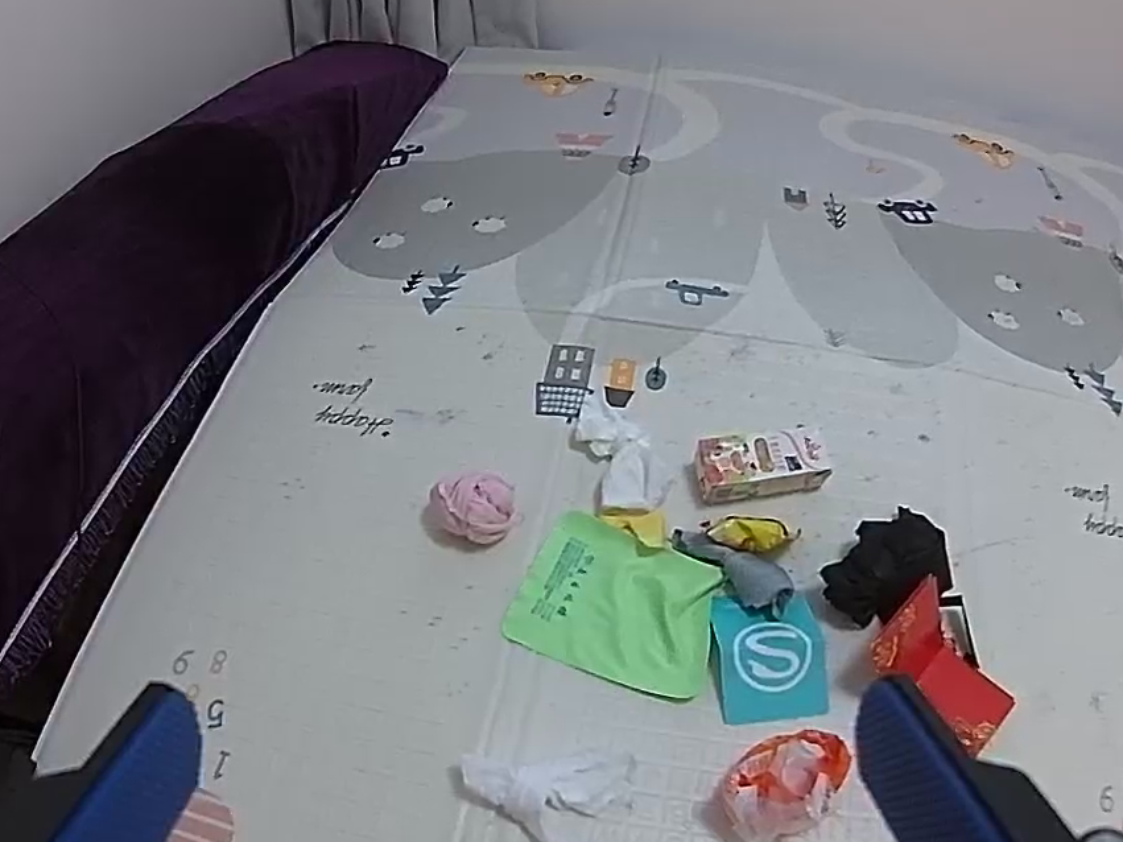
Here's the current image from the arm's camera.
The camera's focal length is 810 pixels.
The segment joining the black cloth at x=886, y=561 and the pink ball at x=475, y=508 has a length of 34.6 cm.
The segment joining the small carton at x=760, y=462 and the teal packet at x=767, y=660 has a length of 18.6 cm.
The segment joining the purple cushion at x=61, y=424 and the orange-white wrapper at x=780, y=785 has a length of 67.7 cm.
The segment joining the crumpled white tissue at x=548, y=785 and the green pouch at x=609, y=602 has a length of 16.8 cm.
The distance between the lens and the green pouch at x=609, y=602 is 66.9 cm.
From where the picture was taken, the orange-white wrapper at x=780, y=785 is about 52.5 cm away.
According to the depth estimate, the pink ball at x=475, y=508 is 67.8 cm from the camera.
